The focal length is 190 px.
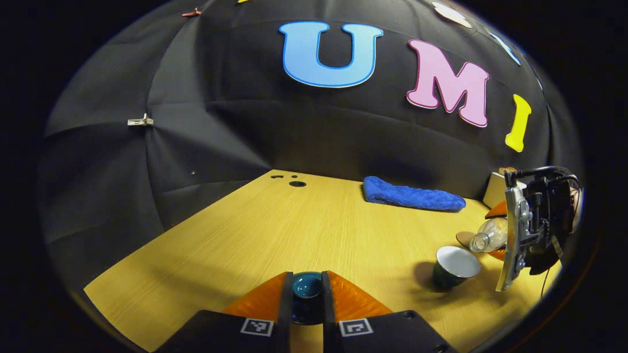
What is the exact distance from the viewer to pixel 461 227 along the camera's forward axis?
1.212 ft

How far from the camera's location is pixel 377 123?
581 mm

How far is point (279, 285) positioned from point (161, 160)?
0.670 meters

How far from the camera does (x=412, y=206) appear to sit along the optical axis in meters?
0.500

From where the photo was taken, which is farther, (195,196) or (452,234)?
(195,196)

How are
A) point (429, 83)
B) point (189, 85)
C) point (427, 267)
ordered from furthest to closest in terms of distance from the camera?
point (189, 85)
point (429, 83)
point (427, 267)

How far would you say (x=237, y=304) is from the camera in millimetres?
75

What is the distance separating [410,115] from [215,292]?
27.79 inches

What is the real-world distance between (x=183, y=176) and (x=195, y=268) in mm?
547

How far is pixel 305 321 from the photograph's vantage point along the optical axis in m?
0.087

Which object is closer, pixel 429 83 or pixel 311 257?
pixel 311 257

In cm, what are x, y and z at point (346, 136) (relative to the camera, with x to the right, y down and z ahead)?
(11.2, -16.0, 62.7)

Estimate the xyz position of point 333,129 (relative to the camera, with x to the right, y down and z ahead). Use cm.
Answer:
(6.6, -18.6, 62.4)

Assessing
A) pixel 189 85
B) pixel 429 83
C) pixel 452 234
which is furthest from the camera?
pixel 189 85

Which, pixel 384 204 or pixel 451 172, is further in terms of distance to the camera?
pixel 451 172

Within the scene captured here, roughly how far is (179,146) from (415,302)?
810 millimetres

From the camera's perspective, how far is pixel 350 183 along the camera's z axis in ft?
2.316

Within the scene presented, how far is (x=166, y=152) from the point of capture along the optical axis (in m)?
0.517

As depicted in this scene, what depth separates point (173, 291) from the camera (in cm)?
12.9

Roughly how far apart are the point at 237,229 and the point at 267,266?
11.9cm

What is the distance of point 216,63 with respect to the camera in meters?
0.504

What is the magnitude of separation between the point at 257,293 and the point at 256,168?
27.59 inches

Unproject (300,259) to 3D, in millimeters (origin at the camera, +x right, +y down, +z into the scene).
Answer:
(-19, 139, 249)
